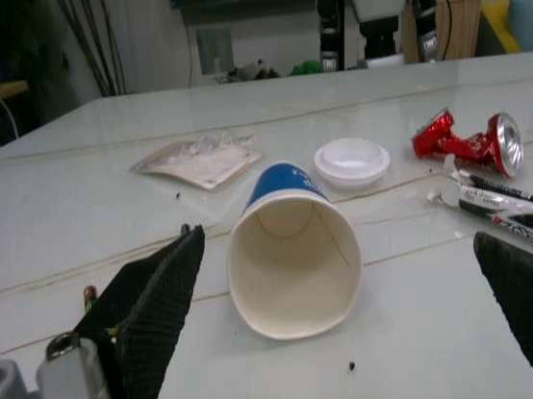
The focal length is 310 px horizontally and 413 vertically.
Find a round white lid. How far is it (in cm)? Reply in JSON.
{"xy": [351, 162], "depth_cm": 37.5}
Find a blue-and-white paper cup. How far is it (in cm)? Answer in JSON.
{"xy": [293, 254], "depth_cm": 27.7}
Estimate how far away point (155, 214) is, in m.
0.362
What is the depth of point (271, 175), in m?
0.241
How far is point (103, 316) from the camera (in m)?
0.072
